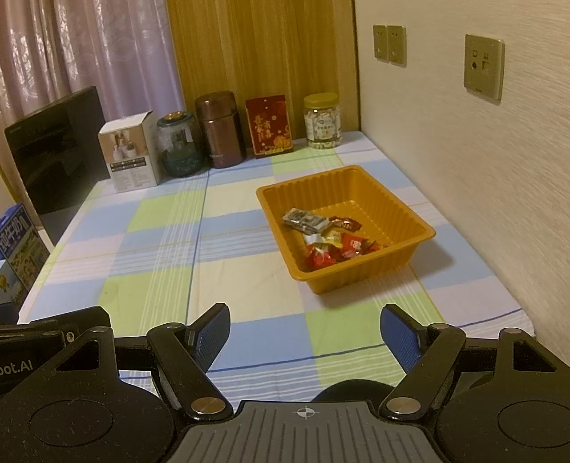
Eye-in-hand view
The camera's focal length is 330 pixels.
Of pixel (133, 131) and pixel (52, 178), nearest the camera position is pixel (133, 131).
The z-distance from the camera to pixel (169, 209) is 0.748 metres.
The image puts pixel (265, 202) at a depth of 0.575 metres.
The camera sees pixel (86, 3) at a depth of 1.236 metres.
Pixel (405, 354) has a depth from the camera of 0.100 metres.
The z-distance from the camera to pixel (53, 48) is 1.267 metres.
